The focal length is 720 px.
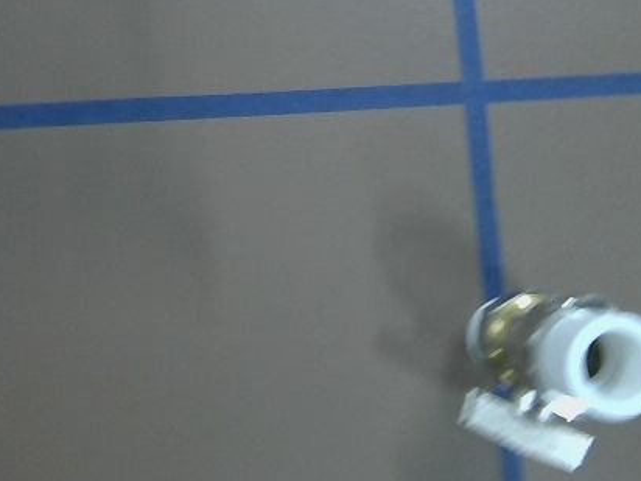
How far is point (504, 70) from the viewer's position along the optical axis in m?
0.319

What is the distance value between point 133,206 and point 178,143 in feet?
0.106

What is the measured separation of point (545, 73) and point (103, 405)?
23.9 centimetres

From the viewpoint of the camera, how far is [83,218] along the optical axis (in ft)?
0.986

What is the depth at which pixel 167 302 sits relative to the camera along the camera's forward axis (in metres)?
0.303

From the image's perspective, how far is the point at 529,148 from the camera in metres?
0.320

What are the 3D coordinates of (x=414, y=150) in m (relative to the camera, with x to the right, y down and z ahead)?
(0.041, -0.039, 0.315)

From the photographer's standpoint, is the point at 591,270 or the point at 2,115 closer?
the point at 2,115

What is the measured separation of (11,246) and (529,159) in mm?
225

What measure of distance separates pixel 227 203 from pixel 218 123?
34 mm

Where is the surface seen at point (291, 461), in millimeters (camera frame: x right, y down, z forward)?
(-12, 94, 307)

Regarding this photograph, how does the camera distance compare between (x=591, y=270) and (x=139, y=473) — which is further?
(x=591, y=270)

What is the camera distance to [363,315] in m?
0.312

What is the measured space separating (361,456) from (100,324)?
0.407ft

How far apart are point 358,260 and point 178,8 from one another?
13.2cm

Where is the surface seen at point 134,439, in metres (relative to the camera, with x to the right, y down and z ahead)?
(-0.078, 0.083, 0.301)

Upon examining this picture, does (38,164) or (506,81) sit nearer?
(38,164)

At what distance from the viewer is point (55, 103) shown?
30.0cm

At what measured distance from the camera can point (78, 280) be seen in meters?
0.300

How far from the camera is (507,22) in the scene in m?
0.320

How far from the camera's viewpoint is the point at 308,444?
0.308 m
